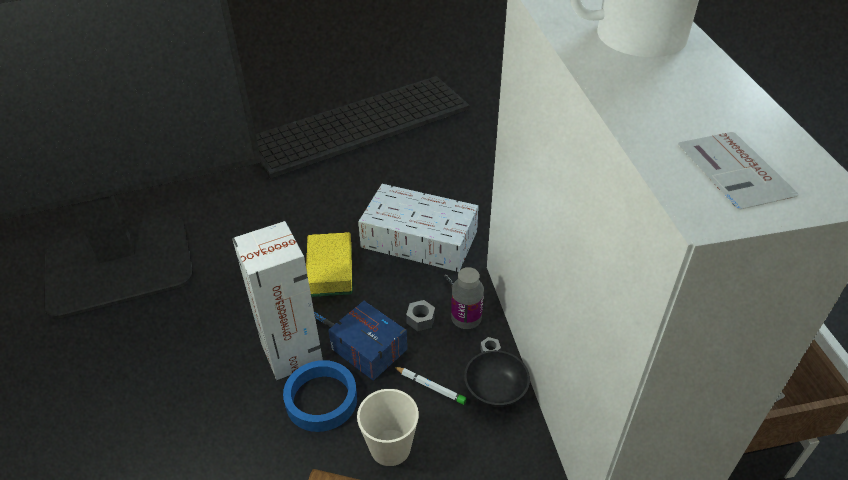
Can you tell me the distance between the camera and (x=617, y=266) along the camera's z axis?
2.049ft

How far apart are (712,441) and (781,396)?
169 millimetres

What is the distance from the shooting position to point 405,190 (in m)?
1.174

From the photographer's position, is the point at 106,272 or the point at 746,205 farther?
the point at 106,272

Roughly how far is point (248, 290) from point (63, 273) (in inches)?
15.71

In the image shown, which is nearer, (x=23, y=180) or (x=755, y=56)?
(x=23, y=180)

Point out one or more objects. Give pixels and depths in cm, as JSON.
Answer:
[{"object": "cup", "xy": [388, 423], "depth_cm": 90.9}, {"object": "box", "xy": [419, 227], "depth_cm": 110.9}]

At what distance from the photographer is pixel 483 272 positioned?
1120 millimetres

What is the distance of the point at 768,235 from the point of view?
506 millimetres

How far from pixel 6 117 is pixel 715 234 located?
34.08 inches

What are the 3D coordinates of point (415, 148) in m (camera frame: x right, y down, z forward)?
(-0.016, -0.175, 1.355)

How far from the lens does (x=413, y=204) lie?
1149 mm

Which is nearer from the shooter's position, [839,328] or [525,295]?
[525,295]

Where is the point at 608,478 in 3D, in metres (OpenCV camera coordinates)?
(0.193, 0.249, 0.739)

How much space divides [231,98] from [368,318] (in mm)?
369

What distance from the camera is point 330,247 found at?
1.115m

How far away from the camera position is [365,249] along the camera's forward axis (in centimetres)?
116.0

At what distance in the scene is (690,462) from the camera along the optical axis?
29.47 inches
